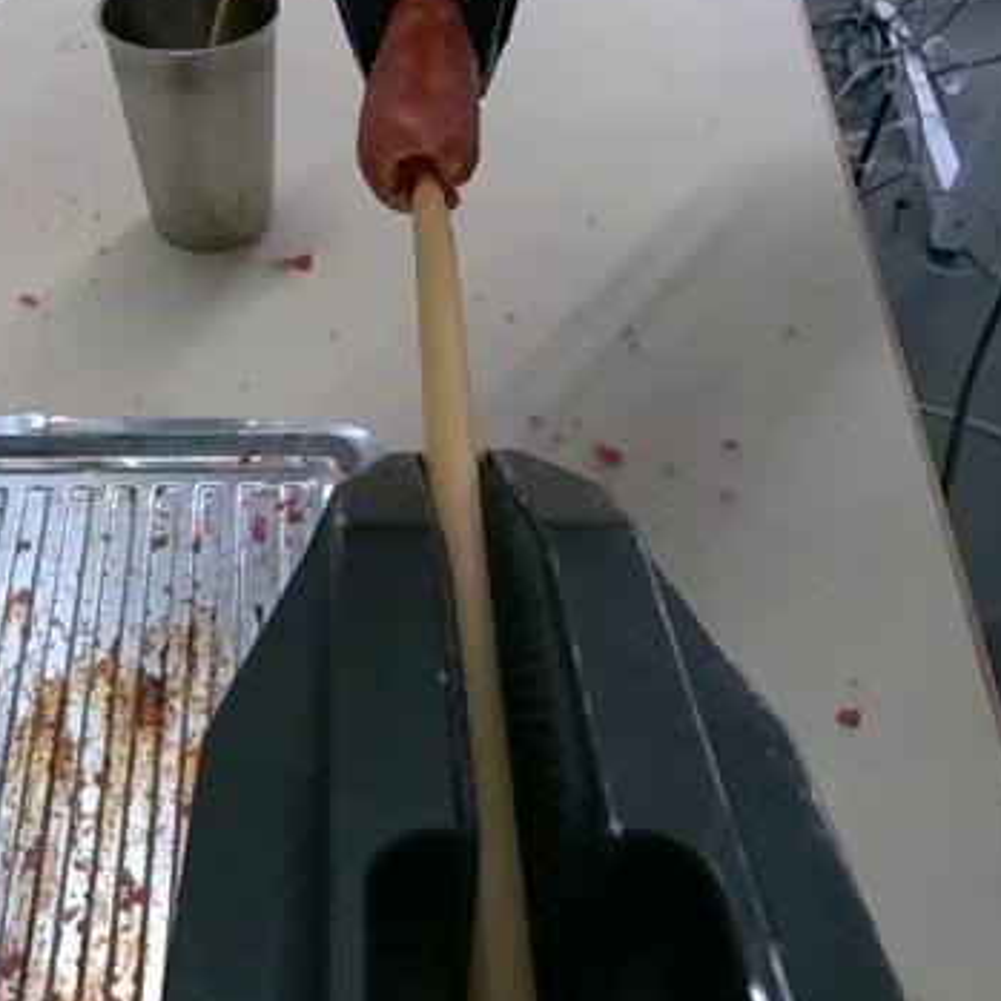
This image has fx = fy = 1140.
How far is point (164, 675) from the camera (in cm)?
27.5
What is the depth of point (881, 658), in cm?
27.9
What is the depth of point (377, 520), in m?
0.078
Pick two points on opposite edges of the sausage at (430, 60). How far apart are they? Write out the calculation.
True span: about 1.3 cm
Edge pixels: (374, 60), (474, 60)
Span in the image = 474 - 374 = 100 px
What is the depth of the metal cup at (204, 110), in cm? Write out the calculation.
True span: about 4.9 cm
Edge pixels: (124, 110), (273, 110)
Span in the image = 273 - 124 = 149 px
Depth = focal length * true span / span in the image = 1140 * 4.9 / 149 = 37.5 cm
